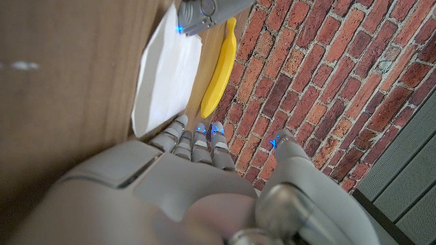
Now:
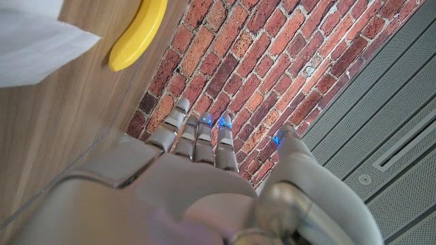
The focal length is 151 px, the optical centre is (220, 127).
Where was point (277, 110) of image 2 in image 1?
[348, 118]
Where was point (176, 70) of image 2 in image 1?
[233, 100]
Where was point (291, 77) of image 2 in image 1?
[359, 78]
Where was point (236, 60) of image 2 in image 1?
[289, 78]
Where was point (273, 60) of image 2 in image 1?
[332, 67]
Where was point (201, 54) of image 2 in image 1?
[254, 81]
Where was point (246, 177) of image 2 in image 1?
hidden
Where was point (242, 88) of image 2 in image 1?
[300, 103]
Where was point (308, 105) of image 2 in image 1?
[392, 105]
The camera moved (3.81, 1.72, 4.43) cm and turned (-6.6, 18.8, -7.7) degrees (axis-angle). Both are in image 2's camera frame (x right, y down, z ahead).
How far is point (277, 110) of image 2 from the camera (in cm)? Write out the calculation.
Match in image 1: (348, 118)
Lens distortion: small
With the camera's turn undone = (348, 118) rotated by (6.6, -18.8, 7.7) degrees = (281, 115)
Disparity in y = 115 - 110 = 5 px, too small to triangulate
Estimated depth: about 79.5 cm
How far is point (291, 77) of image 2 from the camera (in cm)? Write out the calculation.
Match in image 1: (359, 78)
Lens distortion: small
With the camera's turn undone = (359, 78) rotated by (6.6, -18.8, 7.7) degrees = (295, 83)
Disparity in y = 83 - 77 = 6 px, too small to triangulate
Estimated depth: about 73.2 cm
